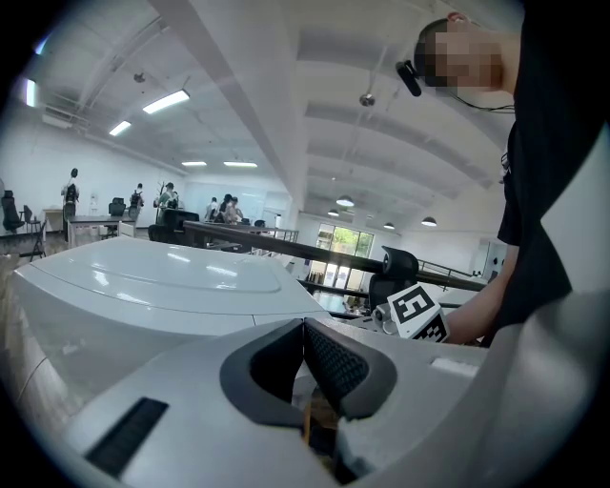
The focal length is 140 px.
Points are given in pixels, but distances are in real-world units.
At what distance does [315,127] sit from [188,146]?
4.625 metres

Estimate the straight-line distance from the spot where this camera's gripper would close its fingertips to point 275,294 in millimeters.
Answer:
96

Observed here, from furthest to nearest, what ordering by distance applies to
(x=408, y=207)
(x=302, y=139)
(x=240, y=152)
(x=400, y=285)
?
(x=408, y=207) → (x=240, y=152) → (x=302, y=139) → (x=400, y=285)

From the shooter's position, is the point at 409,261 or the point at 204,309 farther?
the point at 409,261

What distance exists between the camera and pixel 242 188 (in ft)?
15.880

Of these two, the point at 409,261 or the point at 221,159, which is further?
the point at 221,159

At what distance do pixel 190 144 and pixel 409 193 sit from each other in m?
8.176

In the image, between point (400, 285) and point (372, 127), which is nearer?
point (400, 285)

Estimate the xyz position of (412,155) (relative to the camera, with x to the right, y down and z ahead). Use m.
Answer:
(2.830, -2.328, 2.891)

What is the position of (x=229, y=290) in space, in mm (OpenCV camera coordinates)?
(-98, 60, 173)

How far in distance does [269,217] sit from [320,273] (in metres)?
2.889

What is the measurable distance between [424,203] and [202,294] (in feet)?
22.997

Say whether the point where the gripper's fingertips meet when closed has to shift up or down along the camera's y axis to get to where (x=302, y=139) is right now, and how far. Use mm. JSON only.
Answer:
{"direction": "up", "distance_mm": 2734}

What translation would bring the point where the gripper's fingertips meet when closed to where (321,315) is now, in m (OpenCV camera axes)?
(0.014, 0.033, 0.055)

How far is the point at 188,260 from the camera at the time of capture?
23.2cm

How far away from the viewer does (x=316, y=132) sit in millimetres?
3058

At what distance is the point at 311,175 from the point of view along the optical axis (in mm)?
4977

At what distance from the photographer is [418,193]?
434.4 centimetres

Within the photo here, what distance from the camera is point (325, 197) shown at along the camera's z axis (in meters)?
5.535

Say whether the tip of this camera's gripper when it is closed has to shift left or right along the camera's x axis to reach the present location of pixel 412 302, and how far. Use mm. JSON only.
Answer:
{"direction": "right", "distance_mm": 142}

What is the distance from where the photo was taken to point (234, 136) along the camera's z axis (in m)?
3.386

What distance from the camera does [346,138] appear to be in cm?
307.7

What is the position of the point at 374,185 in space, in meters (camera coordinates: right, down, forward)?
(2.497, -2.116, 4.634)

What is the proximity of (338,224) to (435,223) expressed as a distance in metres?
3.472

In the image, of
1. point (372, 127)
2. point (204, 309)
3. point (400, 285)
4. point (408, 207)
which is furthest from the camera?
point (408, 207)

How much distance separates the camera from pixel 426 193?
13.493ft

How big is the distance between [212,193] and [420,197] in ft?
26.436
